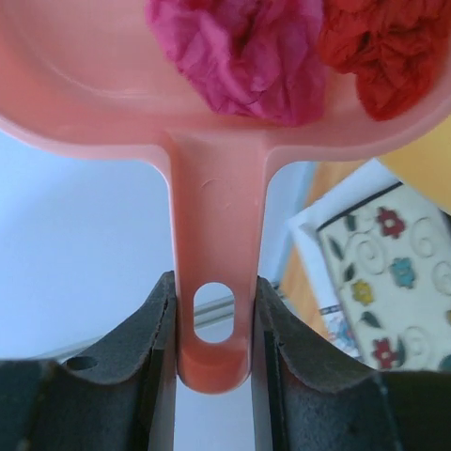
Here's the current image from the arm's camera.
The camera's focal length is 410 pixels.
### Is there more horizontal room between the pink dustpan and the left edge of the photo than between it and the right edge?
no

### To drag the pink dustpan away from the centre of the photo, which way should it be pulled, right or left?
left

